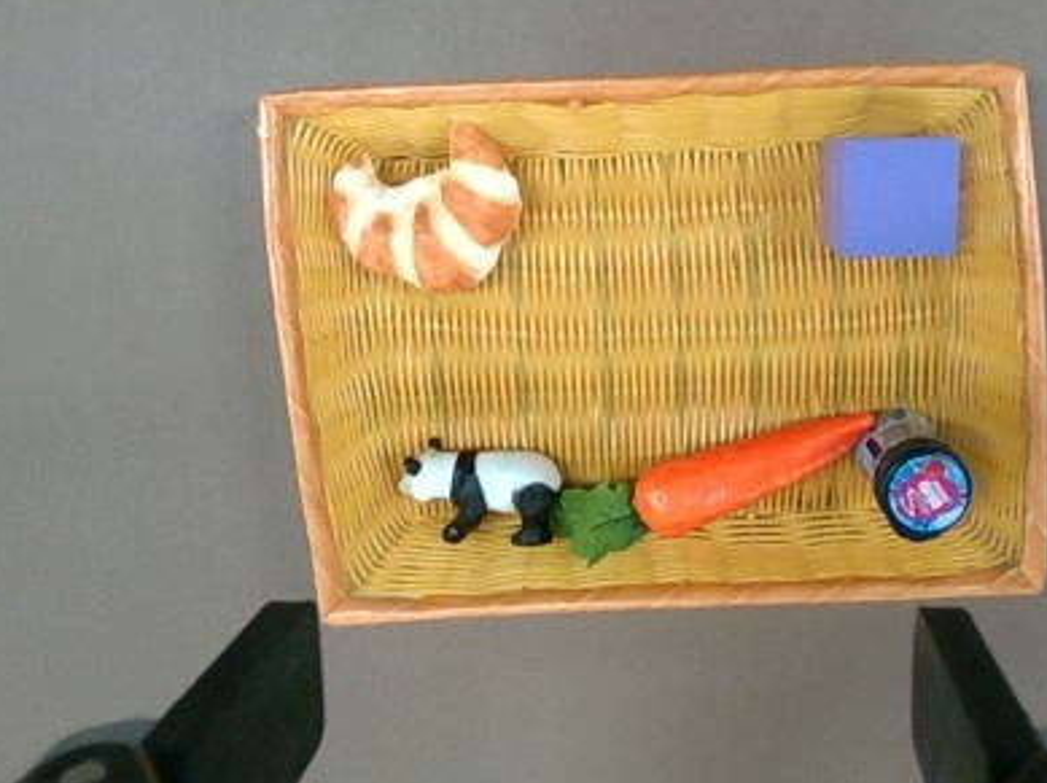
### Which is smaller in real life, the cube at x=892, y=187 or the tray at x=663, y=313?
(1) the tray
(2) the cube
2

### From this view, does the small bottle at x=921, y=480 appear wider than 9 centimetres?
(1) No
(2) Yes
1

### To be placed on the cube at x=892, y=187, does the carrot at x=711, y=482 have to go down or up in the frame?
(1) down
(2) up
2

### Toward which side of the frame must the croissant at x=431, y=232 be moved to get to the tray at x=663, y=313? Select left or right.
(1) left
(2) right
2

### Moving the small bottle at x=921, y=480 toward the tray at x=663, y=313: is that a move to the left or to the right in this view?
(1) left
(2) right
1

### So if the carrot at x=711, y=482 were to go to where the croissant at x=431, y=232 is, what's that move in the camera's left/right, up/down and forward/back?
(1) right: 14.8 centimetres, then down: 13.8 centimetres, then back: 3.4 centimetres
(2) right: 14.8 centimetres, then up: 13.8 centimetres, then back: 3.4 centimetres
(3) left: 14.8 centimetres, then up: 13.8 centimetres, then back: 3.4 centimetres
(4) left: 14.8 centimetres, then down: 13.8 centimetres, then back: 3.4 centimetres
3

### To get to the cube at x=892, y=187, must the croissant at x=431, y=232 move right or left in the picture?
(1) right
(2) left
1

### can you tell me if the tray at x=663, y=313 is down or up from the cube at x=892, y=187 in the picture?
(1) down
(2) up
1

